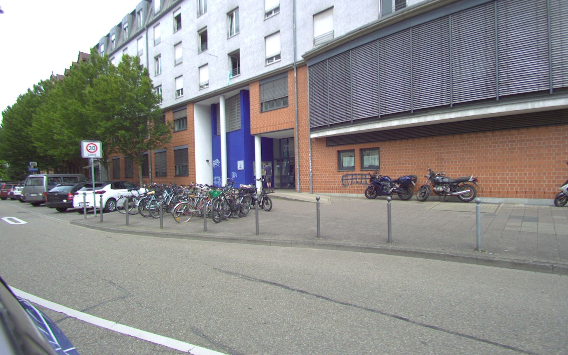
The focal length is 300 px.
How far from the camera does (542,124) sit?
32.3ft

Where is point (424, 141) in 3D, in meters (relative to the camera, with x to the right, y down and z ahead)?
(6.00, -1.42, 12.25)

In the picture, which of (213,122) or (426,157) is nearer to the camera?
(426,157)

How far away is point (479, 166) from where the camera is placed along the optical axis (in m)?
11.0

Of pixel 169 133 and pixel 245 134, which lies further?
pixel 169 133

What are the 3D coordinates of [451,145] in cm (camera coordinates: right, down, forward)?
(678, -118, 1163)

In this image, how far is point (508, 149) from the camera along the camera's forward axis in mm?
10458

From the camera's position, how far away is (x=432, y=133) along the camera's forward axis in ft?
39.5

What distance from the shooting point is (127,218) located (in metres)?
10.5

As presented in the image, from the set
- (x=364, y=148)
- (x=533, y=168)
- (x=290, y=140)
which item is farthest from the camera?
(x=290, y=140)

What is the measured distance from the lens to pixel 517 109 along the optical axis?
978 centimetres

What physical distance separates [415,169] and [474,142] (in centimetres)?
233

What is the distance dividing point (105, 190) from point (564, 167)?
17702mm

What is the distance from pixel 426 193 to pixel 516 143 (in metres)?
3.34

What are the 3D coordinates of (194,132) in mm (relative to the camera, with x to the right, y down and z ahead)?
(-6877, -3478, 23857)

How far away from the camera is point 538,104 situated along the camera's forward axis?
30.5 ft

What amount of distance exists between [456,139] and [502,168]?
5.99 feet

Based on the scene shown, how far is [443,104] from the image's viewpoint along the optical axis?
1086 centimetres

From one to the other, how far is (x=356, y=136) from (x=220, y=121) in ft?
36.4

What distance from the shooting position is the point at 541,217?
772 centimetres

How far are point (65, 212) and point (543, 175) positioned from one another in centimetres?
2009

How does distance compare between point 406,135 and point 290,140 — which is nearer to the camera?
point 406,135

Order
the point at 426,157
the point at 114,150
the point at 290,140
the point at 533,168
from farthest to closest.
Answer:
1. the point at 114,150
2. the point at 290,140
3. the point at 426,157
4. the point at 533,168
